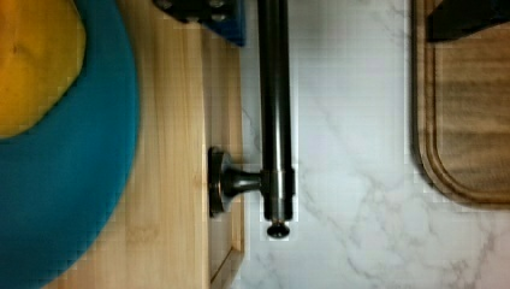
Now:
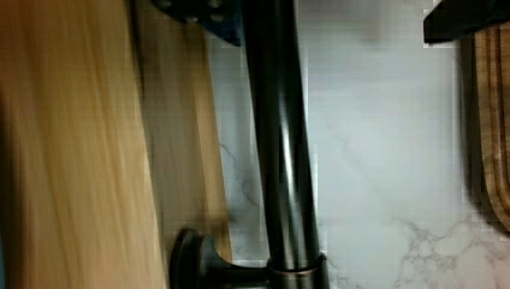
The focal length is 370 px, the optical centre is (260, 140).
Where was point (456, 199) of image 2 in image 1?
[403, 161]
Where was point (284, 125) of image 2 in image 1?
[276, 84]
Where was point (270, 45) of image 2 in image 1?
[272, 40]
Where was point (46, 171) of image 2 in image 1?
[152, 91]
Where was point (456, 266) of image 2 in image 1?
[401, 211]
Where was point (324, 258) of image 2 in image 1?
[295, 170]
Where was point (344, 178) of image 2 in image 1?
[325, 141]
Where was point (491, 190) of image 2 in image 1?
[423, 153]
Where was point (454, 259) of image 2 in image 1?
[399, 206]
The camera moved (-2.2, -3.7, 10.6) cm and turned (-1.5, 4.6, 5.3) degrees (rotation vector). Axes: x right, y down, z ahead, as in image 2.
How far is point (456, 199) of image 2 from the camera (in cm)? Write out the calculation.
In image 1: (403, 161)
Lens distortion: small
Without the rotation = (403, 161) rotated by (1.5, -4.6, -5.3) degrees = (371, 139)
Parallax in x = 371 - 456 = -85 px
Pixels from centre = 371 - 260 = 111 px
Depth = (focal length * move right - pixels from centre * move ahead) / parallax = (370 * (-2.2) - 111 * 10.6) / (-85) = (-814 - 1176.6) / (-85) = -1990.6 / (-85) = 23.4 cm
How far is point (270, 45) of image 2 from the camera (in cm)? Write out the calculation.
In image 1: (272, 40)
Lens distortion: small
Without the rotation = (272, 40) rotated by (1.5, -4.6, -5.3) degrees = (232, 30)
Parallax in x = 232 - 270 = -38 px
Pixels from centre = 232 - 260 = -28 px
Depth = (focal length * move right - pixels from centre * move ahead) / parallax = (370 * (-2.2) - (-28) * 10.6) / (-38) = (-814 - (-296.8)) / (-38) = -517.2 / (-38) = 13.6 cm
